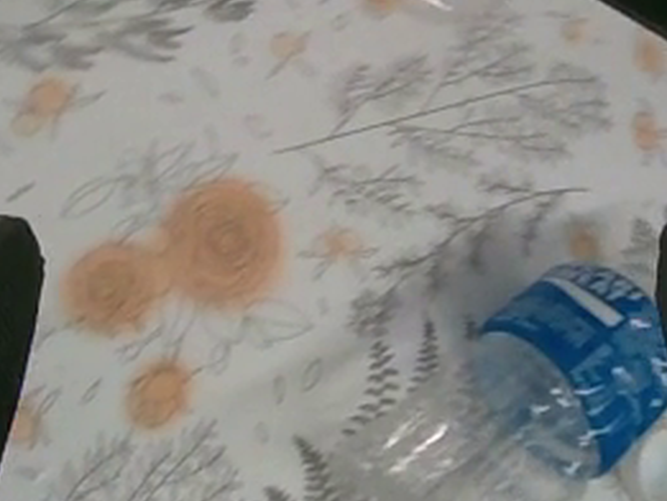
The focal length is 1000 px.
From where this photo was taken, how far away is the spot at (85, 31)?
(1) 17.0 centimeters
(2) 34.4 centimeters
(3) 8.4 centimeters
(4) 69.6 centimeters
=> 2
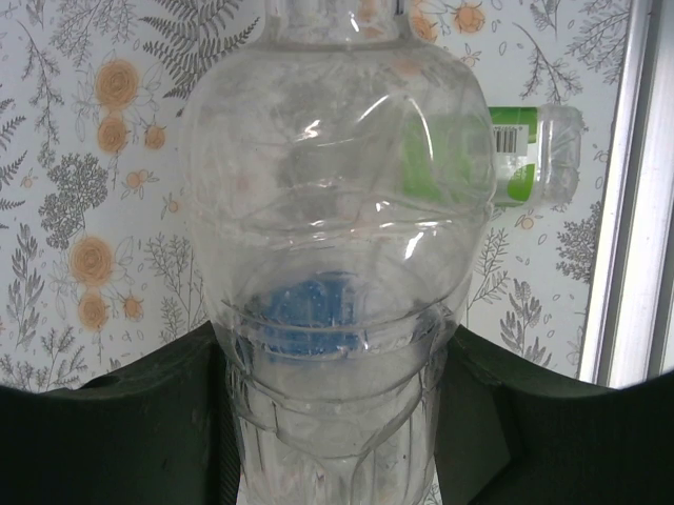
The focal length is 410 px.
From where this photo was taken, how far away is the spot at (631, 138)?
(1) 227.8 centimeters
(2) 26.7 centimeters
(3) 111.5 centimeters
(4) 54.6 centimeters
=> 2
